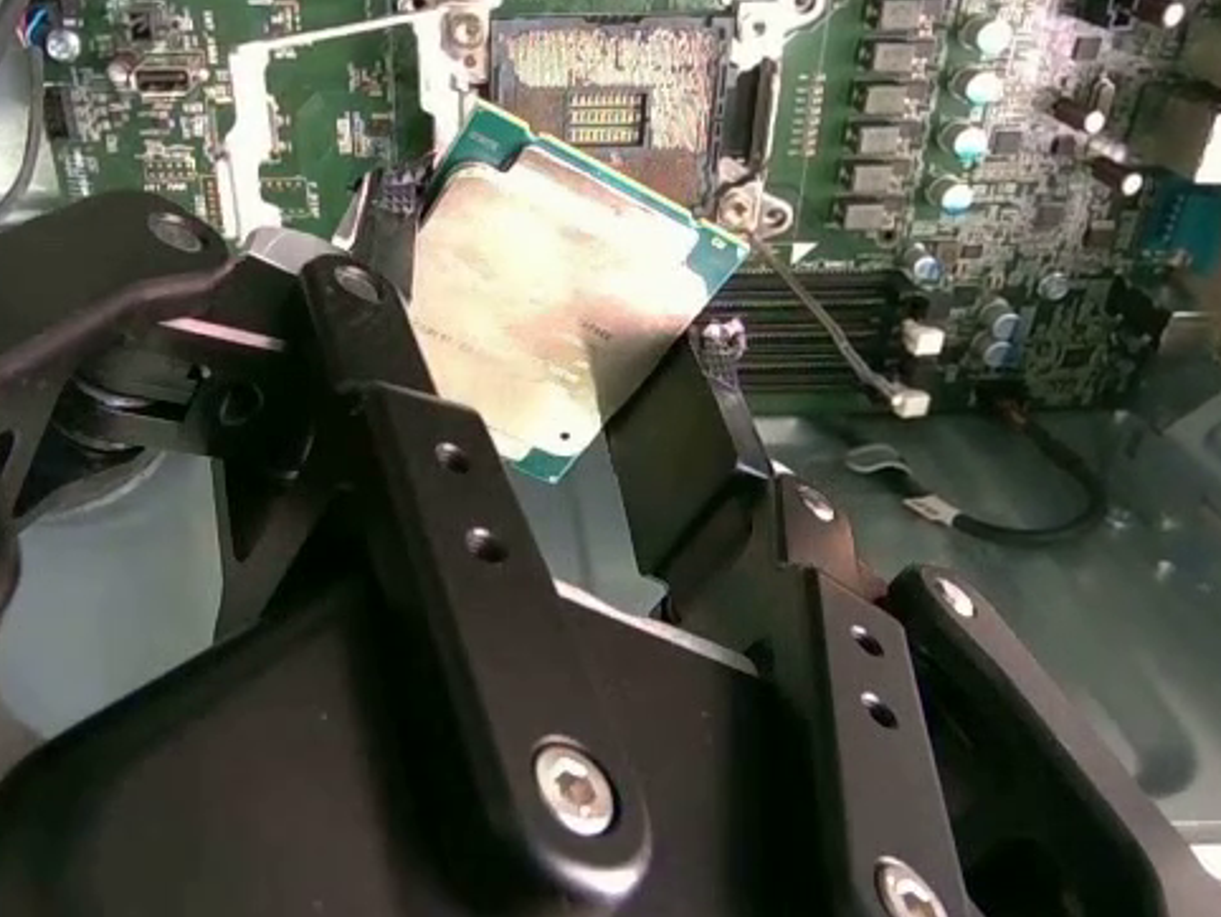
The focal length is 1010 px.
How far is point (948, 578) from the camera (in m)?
0.115
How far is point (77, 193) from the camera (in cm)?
26.4
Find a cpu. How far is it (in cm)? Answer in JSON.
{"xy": [556, 292], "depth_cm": 14.9}
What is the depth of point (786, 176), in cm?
26.3
